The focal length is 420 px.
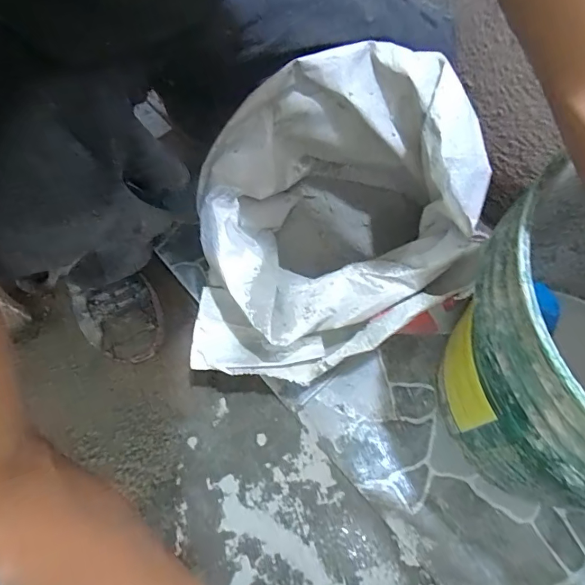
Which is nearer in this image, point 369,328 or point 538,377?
point 538,377

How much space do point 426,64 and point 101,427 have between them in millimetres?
588

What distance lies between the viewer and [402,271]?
415mm

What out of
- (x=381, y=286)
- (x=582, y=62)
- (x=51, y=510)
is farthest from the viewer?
(x=381, y=286)

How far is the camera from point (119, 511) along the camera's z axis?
0.33m

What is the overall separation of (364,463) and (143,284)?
0.39m

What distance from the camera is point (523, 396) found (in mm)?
279

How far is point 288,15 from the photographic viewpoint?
444 millimetres

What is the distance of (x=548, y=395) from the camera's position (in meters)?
0.26

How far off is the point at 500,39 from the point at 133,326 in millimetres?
575

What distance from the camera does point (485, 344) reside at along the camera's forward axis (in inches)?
12.19

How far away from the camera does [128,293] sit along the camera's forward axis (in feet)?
1.93

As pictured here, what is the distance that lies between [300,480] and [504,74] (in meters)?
0.55

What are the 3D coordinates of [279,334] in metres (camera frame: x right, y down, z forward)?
(-0.014, 0.045, 0.450)

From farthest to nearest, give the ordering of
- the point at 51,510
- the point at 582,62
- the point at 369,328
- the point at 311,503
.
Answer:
the point at 311,503 > the point at 369,328 > the point at 51,510 > the point at 582,62

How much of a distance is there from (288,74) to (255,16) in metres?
0.07

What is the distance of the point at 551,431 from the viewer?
0.27 meters

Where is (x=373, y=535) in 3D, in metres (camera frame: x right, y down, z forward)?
(0.096, 0.288, 0.499)

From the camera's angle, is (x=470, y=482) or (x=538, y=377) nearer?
(x=538, y=377)

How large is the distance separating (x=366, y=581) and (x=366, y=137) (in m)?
0.52

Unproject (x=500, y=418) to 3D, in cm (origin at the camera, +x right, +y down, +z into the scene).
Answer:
(17.4, 10.5, 35.2)

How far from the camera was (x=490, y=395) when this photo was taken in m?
0.36

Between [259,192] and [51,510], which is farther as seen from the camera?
[259,192]
